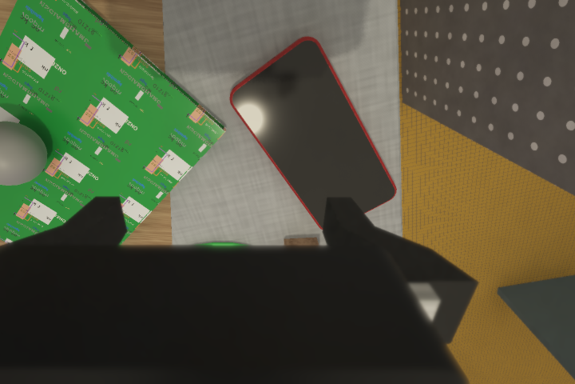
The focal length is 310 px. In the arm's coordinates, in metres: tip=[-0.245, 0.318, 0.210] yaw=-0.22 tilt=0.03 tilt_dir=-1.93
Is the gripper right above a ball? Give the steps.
Ball: pixel (6, 153)
Spot straight below the gripper: (238, 119)
Gap right in the image ≈ -0.141 m
Gap up in the image ≈ -0.009 m
Image right, in the arm's axes = (cos(yaw), sin(yaw)) = (cos(-0.22), sin(-0.22)) = (0.976, -0.218)
Image up, in the arm's axes = (-sin(yaw), cos(yaw)) = (0.218, 0.976)
Move = gap right · image right + gap up · image up = -0.141 · (0.976, -0.218) + (-0.009) · (0.218, 0.976) = (-0.140, 0.022) m
New position = tip + move = (-0.245, 0.318) + (-0.140, 0.022) = (-0.385, 0.340) m
Length of the move = √((-0.140)² + 0.022²) = 0.142 m
Lined up (within 0.02 m)? 0.142 ≥ 0.02, so no
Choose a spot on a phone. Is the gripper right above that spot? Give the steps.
Phone: pixel (312, 130)
Spot straight below the gripper: (238, 119)
Gap right in the image ≈ 0.053 m
Gap up in the image ≈ -0.005 m
Image right, in the arm's axes = (cos(yaw), sin(yaw)) = (cos(-0.22), sin(-0.22)) = (0.976, -0.218)
Image up, in the arm's axes = (-sin(yaw), cos(yaw)) = (0.218, 0.976)
Move = gap right · image right + gap up · image up = 0.053 · (0.976, -0.218) + (-0.005) · (0.218, 0.976) = (0.051, -0.016) m
New position = tip + move = (-0.245, 0.318) + (0.051, -0.016) = (-0.194, 0.302) m
Length of the move = √(0.051² + (-0.016)²) = 0.053 m
Lined up (within 0.02 m)? 0.053 ≥ 0.02, so no
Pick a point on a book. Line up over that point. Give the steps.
Book: pixel (80, 122)
Spot straight below the gripper: (238, 119)
Gap right in the image ≈ -0.112 m
Gap up in the image ≈ 0.001 m
Image right, in the arm's axes = (cos(yaw), sin(yaw)) = (cos(-0.22), sin(-0.22)) = (0.976, -0.218)
Image up, in the arm's axes = (-sin(yaw), cos(yaw)) = (0.218, 0.976)
Move = gap right · image right + gap up · image up = -0.112 · (0.976, -0.218) + 0.001 · (0.218, 0.976) = (-0.109, 0.025) m
New position = tip + move = (-0.245, 0.318) + (-0.109, 0.025) = (-0.354, 0.343) m
Length of the move = √((-0.109)² + 0.025²) = 0.112 m
Lined up before the move (within 0.02 m)? 0.112 ≥ 0.02, so no
